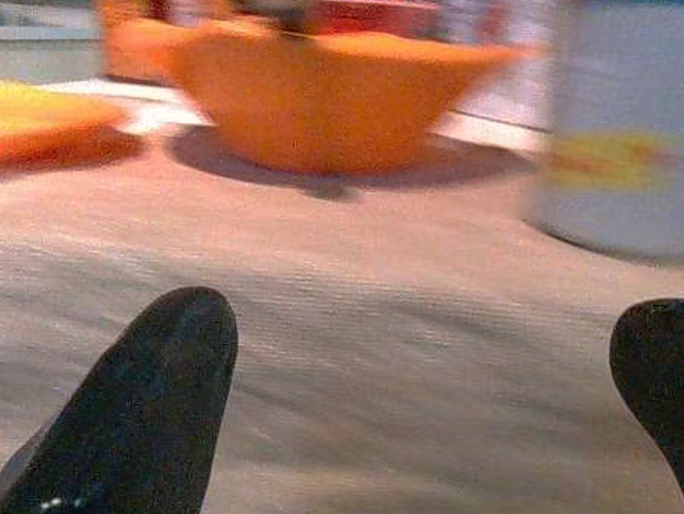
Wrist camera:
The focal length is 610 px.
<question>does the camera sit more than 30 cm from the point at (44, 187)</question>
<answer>No</answer>
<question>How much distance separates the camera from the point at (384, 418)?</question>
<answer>17.6 cm</answer>
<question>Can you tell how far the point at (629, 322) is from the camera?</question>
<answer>9.4 cm</answer>
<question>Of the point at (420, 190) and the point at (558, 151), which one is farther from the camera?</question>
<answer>The point at (420, 190)</answer>
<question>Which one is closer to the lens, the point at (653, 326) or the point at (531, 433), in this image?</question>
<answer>The point at (653, 326)</answer>
